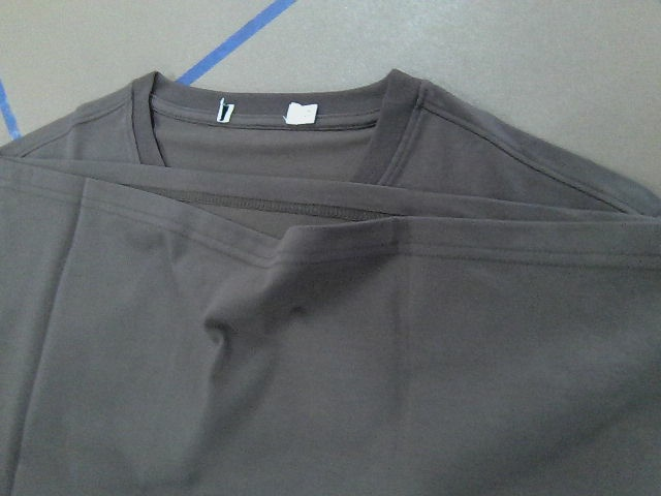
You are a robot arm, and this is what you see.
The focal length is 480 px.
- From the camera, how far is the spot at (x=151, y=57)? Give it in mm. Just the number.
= 335
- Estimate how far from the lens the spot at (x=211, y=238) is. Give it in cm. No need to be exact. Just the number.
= 30
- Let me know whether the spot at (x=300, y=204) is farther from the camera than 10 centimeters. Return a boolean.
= true
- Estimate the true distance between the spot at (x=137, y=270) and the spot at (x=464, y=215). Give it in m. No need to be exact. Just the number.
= 0.21
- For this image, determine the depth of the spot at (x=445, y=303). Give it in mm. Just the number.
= 253
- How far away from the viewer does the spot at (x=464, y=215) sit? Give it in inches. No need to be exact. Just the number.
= 10
